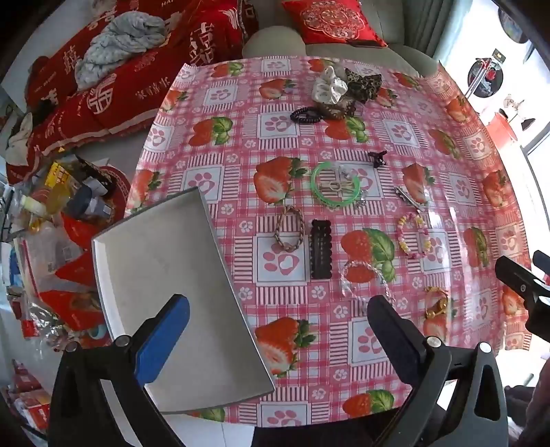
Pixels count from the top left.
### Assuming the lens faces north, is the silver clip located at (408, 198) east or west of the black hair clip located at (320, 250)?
East.

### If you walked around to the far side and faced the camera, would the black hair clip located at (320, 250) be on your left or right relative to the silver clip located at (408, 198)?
Right.

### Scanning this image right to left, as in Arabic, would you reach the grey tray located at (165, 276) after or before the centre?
After.

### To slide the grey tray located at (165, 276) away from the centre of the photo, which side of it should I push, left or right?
Right.

